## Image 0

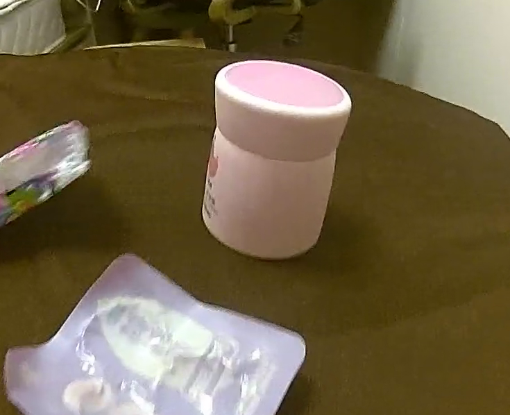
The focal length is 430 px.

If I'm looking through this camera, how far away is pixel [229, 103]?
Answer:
About 14.4 centimeters.
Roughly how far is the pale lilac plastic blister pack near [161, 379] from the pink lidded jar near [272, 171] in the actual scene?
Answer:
About 7.9 centimeters.
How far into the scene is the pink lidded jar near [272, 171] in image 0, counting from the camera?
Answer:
About 15.1 centimeters.
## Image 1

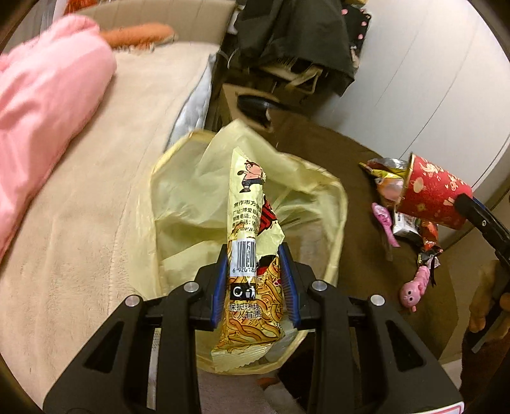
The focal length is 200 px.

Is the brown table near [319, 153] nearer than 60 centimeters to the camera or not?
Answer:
Yes.
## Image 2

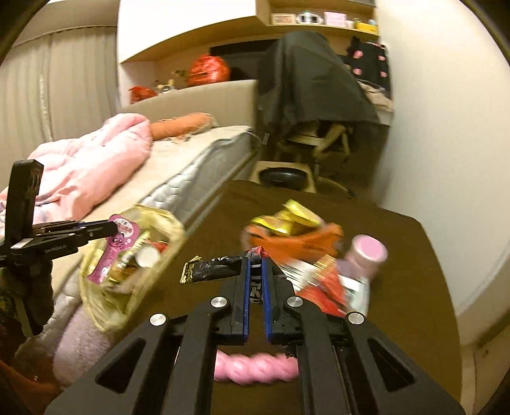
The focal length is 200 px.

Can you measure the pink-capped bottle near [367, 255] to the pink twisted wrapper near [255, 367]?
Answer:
About 19.6 centimeters.
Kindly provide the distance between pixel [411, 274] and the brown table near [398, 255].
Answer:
About 5.1 centimeters.
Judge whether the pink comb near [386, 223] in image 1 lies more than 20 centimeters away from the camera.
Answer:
Yes.
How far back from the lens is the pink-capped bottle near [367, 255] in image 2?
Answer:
About 23.3 centimeters.
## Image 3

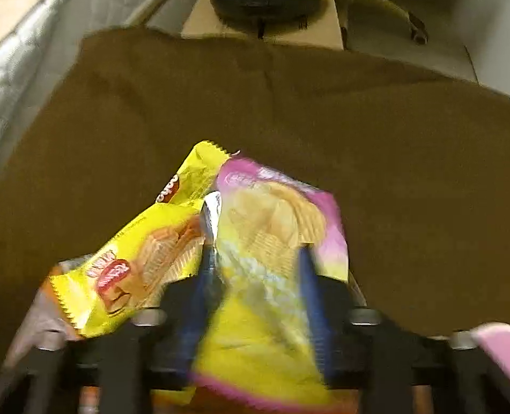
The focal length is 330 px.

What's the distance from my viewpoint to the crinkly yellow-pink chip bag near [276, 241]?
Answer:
About 12.7 centimeters.
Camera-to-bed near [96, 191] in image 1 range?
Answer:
About 15.2 centimeters.
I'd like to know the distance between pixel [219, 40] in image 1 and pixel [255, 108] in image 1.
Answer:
About 56.2 centimeters.
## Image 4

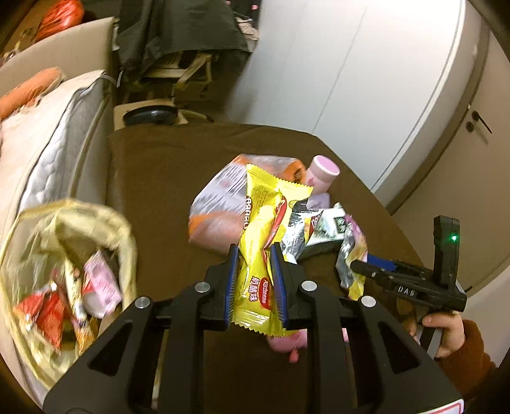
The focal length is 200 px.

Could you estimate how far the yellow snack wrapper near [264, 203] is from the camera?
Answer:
About 13.6 centimeters.
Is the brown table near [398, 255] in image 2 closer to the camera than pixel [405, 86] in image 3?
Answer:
No.
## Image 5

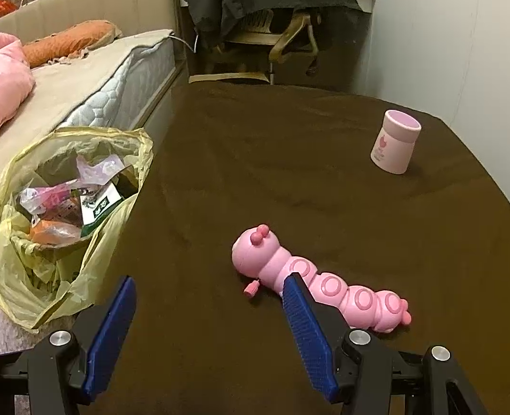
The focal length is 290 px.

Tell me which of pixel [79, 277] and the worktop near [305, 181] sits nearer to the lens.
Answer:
Pixel [79, 277].
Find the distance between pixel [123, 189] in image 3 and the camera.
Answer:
About 18.4 centimeters.
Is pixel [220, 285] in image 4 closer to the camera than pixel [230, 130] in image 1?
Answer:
Yes.
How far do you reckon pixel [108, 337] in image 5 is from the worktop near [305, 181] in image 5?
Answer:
About 26.5 centimeters.
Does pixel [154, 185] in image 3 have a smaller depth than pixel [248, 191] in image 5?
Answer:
Yes.
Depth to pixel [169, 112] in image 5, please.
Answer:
About 108.6 centimeters.
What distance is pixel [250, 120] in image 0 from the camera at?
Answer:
About 14.2 centimeters.
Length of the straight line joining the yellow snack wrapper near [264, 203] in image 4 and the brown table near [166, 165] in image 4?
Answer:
About 19.9 centimeters.
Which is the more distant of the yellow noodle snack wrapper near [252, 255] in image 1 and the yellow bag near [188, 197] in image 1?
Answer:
The yellow bag.
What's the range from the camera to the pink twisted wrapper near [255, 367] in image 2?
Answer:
About 15.8 centimeters.
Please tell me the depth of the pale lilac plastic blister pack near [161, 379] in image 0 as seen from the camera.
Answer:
About 11.8 centimeters.
